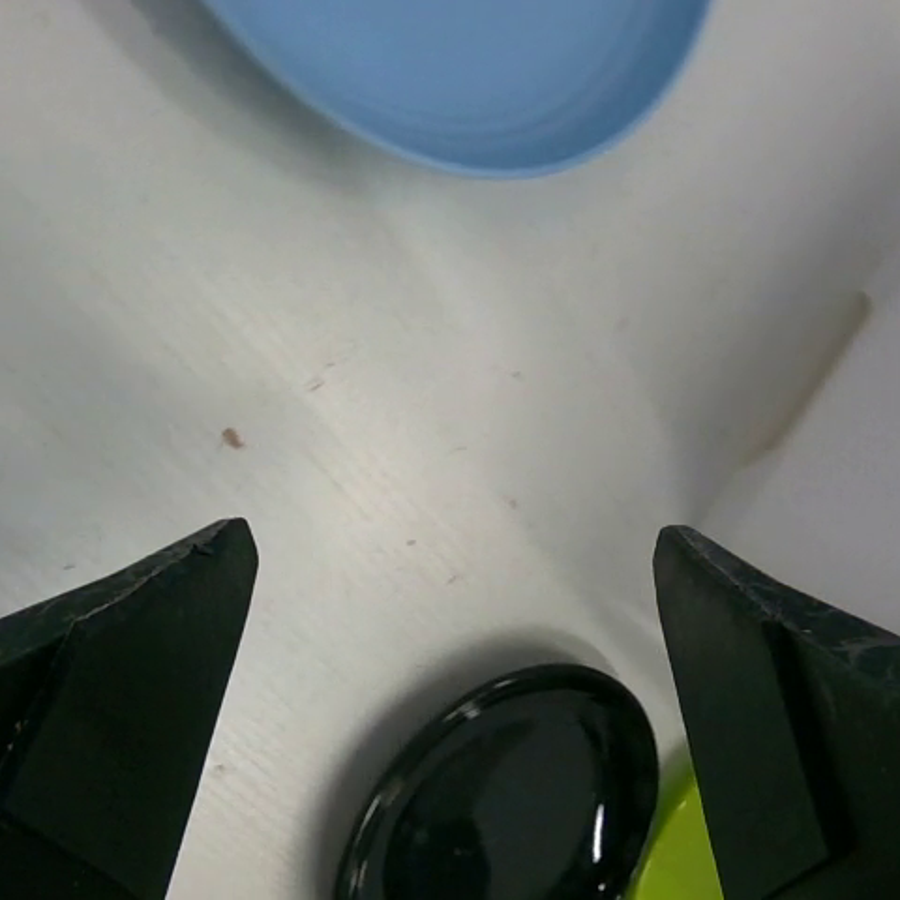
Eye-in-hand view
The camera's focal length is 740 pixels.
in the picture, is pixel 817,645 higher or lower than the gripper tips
Lower.
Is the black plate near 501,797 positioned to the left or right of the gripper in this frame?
Right.
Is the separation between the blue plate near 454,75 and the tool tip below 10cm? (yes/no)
No.
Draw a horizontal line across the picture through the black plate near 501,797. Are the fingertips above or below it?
Above.
